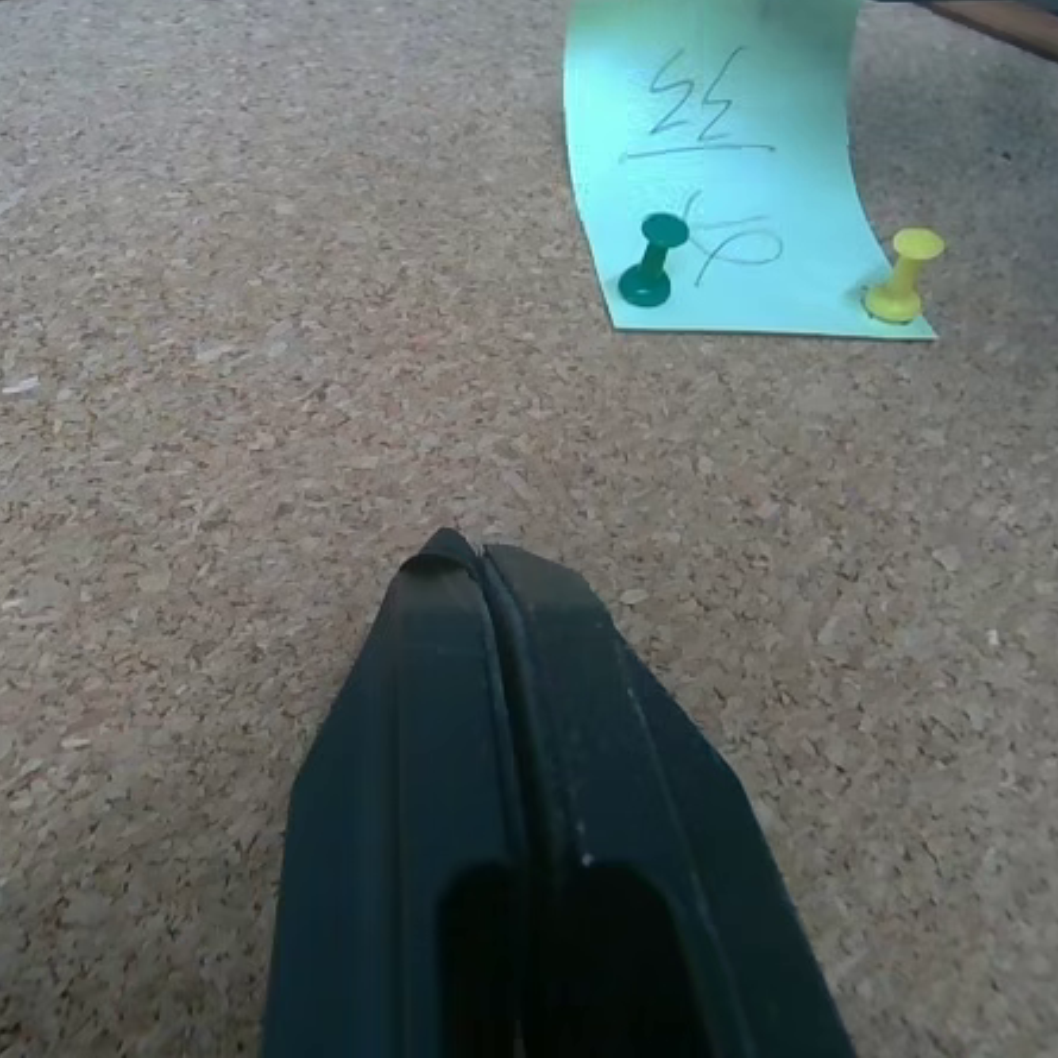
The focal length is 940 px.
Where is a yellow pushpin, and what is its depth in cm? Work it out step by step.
Location: (909, 274)
Endpoints: (886, 322), (917, 230)
Apparent size = √((917 − 886)² + (322 − 230)²) = 97 px
True size ≈ 1.4 cm
Depth = focal length × true size ÷ apparent size = 940 × 1.4 ÷ 97 = 13.6 cm
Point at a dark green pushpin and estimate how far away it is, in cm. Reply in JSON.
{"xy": [655, 260], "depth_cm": 13.8}
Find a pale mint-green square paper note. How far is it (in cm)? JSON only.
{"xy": [716, 158], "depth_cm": 17.3}
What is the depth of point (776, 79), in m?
0.180
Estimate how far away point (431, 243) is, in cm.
15.0
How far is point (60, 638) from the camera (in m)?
0.100
